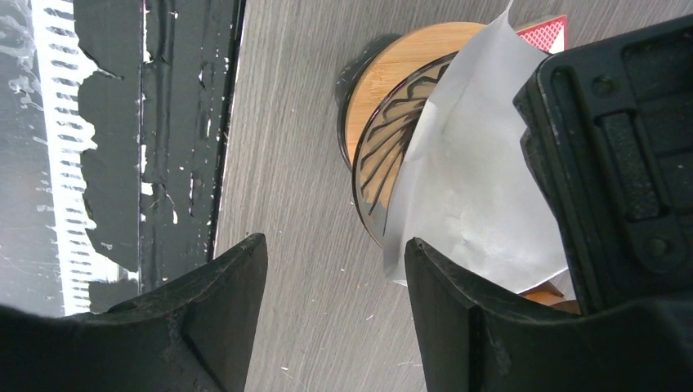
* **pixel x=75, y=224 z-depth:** 0.30 metres
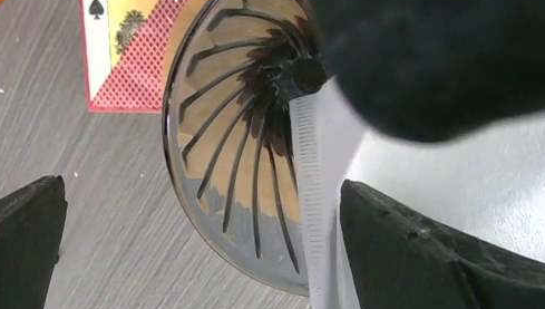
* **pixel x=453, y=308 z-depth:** 0.09 metres
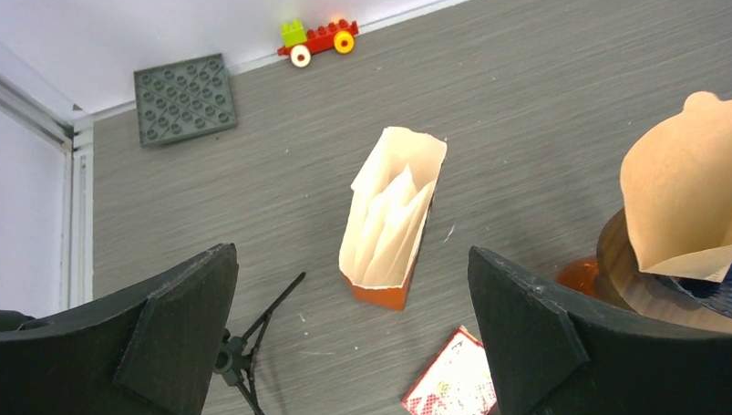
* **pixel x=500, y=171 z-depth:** 0.47 metres
